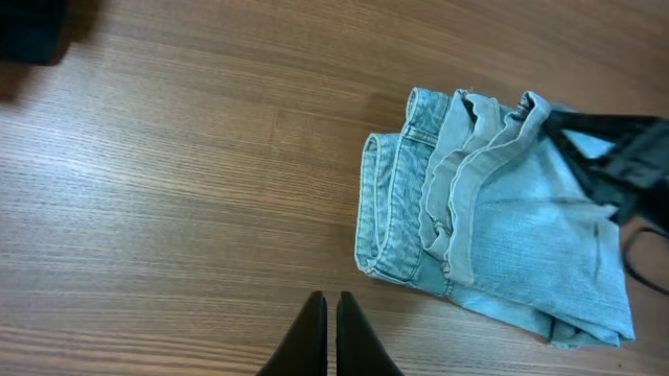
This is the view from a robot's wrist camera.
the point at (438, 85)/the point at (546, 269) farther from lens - the point at (438, 85)
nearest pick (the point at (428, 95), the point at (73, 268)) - the point at (73, 268)
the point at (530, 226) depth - 32.7 cm
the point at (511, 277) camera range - 31.6 cm
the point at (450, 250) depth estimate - 29.9 cm
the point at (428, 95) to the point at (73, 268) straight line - 34.9 cm
